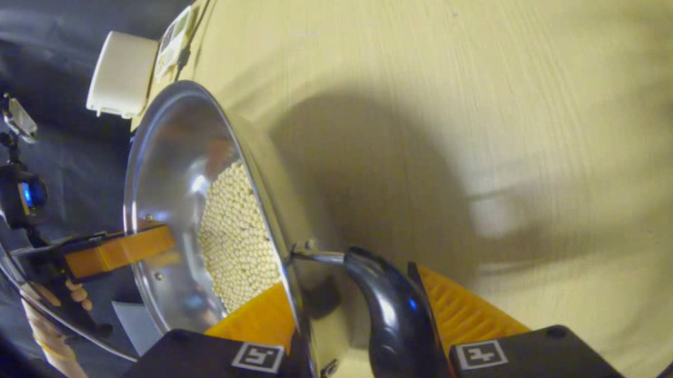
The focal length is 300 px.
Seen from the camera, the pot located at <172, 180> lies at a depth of 292 mm.
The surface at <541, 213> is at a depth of 148 mm.
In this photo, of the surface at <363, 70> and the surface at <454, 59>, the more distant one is the surface at <363, 70>.
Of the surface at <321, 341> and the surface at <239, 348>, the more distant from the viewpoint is the surface at <321, 341>.
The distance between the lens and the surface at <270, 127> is 293 mm.
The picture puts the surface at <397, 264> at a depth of 210 mm.
